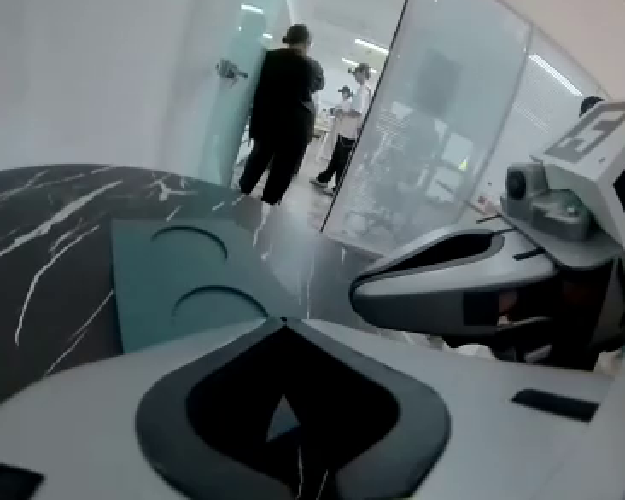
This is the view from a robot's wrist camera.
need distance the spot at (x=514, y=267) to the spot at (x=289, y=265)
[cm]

roughly 33.6 centimetres

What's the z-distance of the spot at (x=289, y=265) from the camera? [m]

roughly 0.418 metres

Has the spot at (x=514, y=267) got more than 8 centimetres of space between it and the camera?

yes

